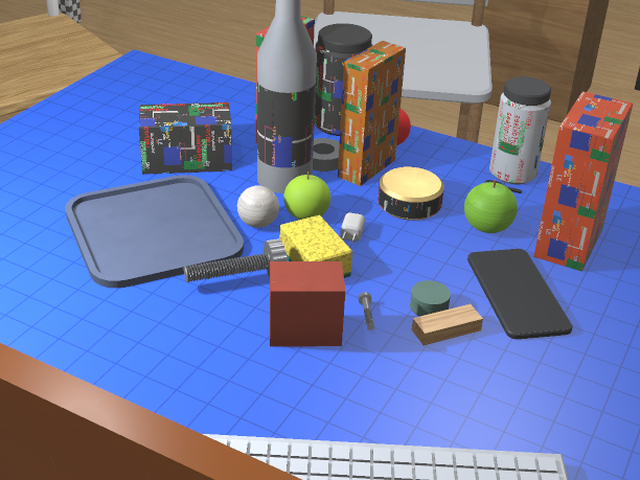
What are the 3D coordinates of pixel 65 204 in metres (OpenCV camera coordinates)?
(-0.333, -0.047, 1.246)

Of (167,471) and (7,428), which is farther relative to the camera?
(7,428)

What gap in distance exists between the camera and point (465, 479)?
34.33 inches

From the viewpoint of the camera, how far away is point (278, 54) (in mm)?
1180

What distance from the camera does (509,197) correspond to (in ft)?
3.93

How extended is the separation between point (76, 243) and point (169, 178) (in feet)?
0.57

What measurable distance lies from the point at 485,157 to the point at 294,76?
0.35 meters

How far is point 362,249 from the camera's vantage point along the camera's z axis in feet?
3.90

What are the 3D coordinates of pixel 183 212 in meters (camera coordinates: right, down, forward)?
(-0.177, -0.035, 1.235)

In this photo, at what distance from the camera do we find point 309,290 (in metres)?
0.99

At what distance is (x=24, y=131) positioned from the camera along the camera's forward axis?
1.40 m

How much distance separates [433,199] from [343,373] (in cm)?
32.3

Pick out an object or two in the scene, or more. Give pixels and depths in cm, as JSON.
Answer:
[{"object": "bolt", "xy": [238, 265], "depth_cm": 110.4}, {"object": "box", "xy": [370, 111], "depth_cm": 125.5}, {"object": "can", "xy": [410, 193], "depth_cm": 123.3}]

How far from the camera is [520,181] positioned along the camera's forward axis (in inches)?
51.97

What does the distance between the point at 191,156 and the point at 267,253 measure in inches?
10.14

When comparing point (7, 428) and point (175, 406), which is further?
point (175, 406)

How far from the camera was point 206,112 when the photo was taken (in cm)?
131.4
